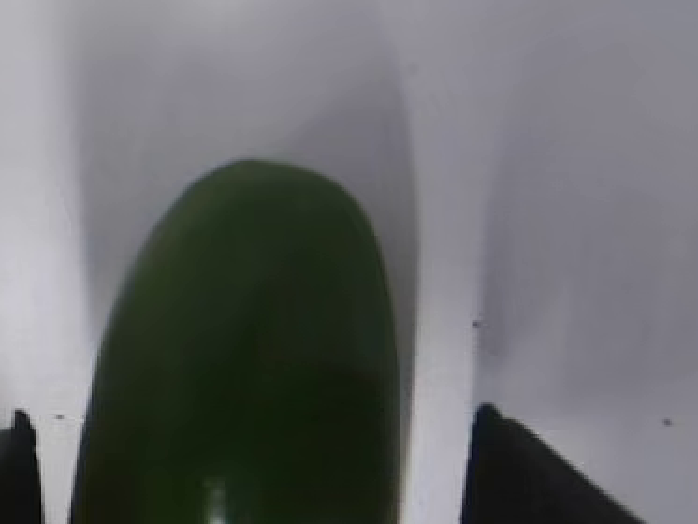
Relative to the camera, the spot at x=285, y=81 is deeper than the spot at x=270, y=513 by 34 millimetres.
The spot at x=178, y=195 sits 154 millimetres from the camera.
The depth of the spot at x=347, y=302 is 131 millimetres.
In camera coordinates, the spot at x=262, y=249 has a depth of 126 millimetres.
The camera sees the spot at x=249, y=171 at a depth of 139 millimetres.
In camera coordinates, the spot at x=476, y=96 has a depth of 146 millimetres.
